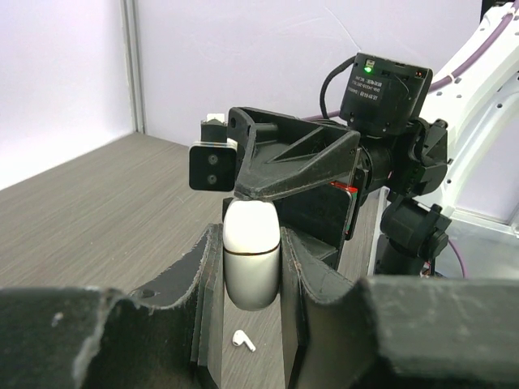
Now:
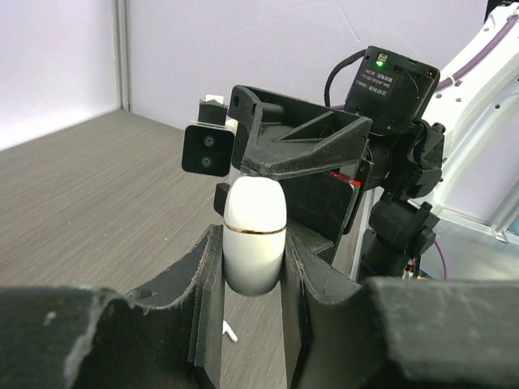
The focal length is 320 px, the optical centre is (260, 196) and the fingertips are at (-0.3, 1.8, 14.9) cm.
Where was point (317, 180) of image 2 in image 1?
[315, 190]
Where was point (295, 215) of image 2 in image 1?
[299, 224]
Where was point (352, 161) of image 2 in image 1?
[344, 174]
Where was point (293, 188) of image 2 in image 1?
[293, 200]
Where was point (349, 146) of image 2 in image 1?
[338, 160]
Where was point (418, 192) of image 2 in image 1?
[424, 189]
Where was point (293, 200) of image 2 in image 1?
[295, 211]
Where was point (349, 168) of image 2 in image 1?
[343, 178]
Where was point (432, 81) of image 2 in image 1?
[423, 81]
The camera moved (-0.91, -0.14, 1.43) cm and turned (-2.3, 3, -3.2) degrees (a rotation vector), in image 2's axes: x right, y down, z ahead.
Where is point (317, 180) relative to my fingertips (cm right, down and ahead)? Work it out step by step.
Same point in image 1: (315, 190)
Lens distortion: small
Without the rotation = (315, 190) rotated by (2.3, -3, 3.2) degrees = (299, 180)
Parallax in x = 299 - 317 = -18 px
Pixels from centre = 299 - 260 = 39 px
Depth = (focal length · move right - pixels from centre · move ahead) / parallax = (320 · (-0.91) - 39 · 1.43) / (-18) = (-291.2 - 55.77) / (-18) = -346.97 / (-18) = 19.3 cm
Right of the camera = (x - centre x) · depth / focal length = (317 - 260) · 19.3 / 320 = 3.4 cm
Down from the camera = (y - centre y) · depth / focal length = (180 - 196) · 19.3 / 320 = -1.0 cm
Offset = (right, down, depth) - fingertips = (3.4, -1.0, 19.3) - (-0.3, 1.8, 14.9) = (3.7, -2.8, 4.4) cm
Between the fingers? no
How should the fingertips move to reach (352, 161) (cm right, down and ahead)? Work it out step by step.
Same point in image 1: (344, 174)
Lens distortion: small
Without the rotation = (344, 174) rotated by (2.3, -3, 3.2) degrees = (328, 166)
Parallax in x = 328 - 352 = -24 px
Pixels from centre = 328 - 260 = 68 px
Depth = (focal length · move right - pixels from centre · move ahead) / parallax = (320 · (-0.91) - 68 · 1.43) / (-24) = (-291.2 - 97.24) / (-24) = -388.44 / (-24) = 16.2 cm
Right of the camera = (x - centre x) · depth / focal length = (352 - 260) · 16.2 / 320 = 4.7 cm
Down from the camera = (y - centre y) · depth / focal length = (161 - 196) · 16.2 / 320 = -1.8 cm
Offset = (right, down, depth) - fingertips = (4.7, -1.8, 16.2) - (-0.3, 1.8, 14.9) = (5.0, -3.6, 1.3) cm
Between the fingers? no
